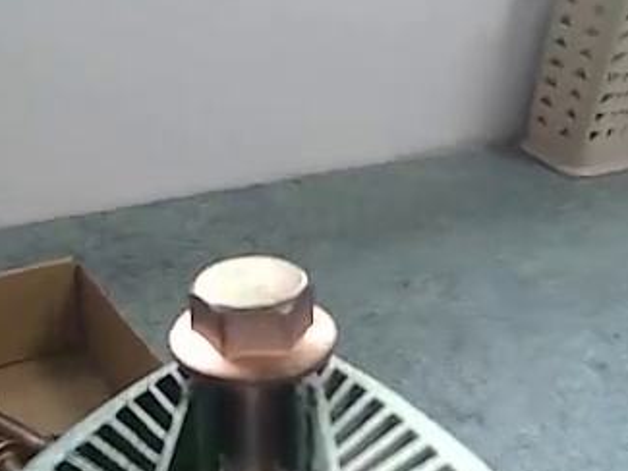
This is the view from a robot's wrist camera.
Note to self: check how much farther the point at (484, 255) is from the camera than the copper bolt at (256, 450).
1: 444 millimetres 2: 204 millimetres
1: 444 millimetres
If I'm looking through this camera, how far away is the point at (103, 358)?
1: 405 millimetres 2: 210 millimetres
1: 405 millimetres
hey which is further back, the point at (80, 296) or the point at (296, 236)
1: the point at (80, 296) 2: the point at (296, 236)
2: the point at (296, 236)
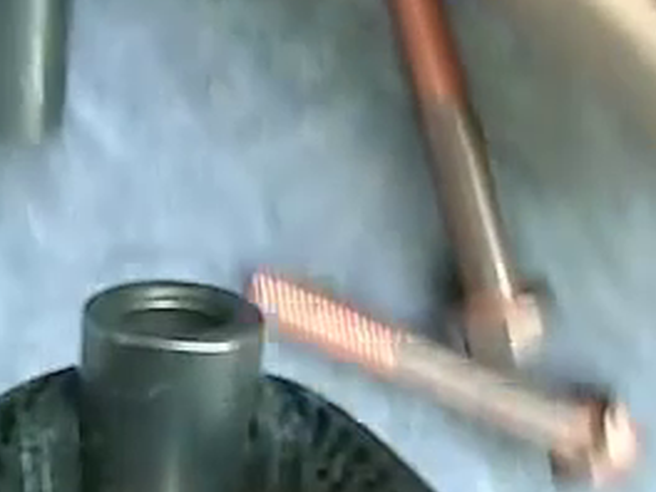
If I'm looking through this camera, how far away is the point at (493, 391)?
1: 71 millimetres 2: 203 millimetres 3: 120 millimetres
2: 203 millimetres
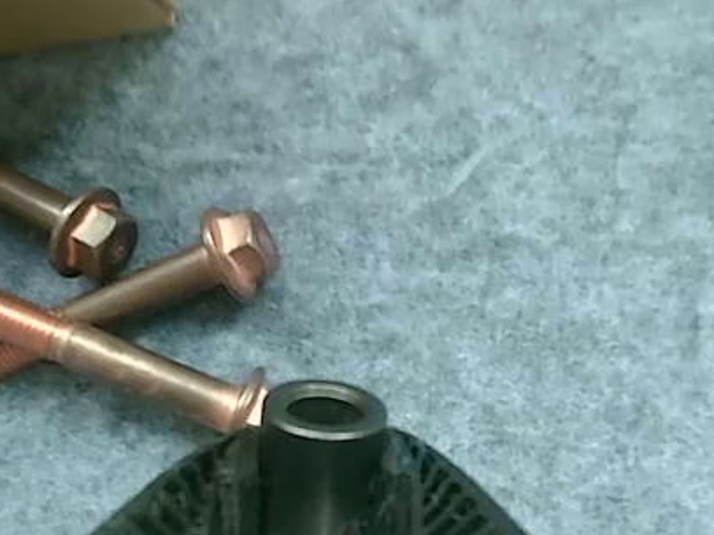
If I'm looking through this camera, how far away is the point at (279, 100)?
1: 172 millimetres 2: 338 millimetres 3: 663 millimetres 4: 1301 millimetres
1: 172 millimetres
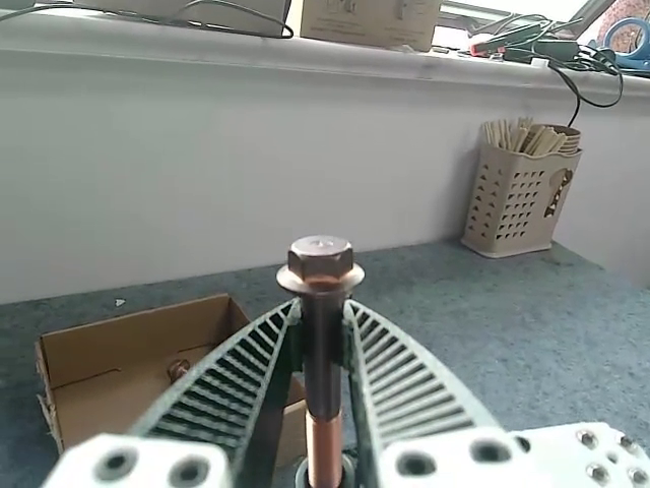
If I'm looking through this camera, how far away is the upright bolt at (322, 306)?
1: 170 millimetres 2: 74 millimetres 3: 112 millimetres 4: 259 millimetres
3: 112 millimetres
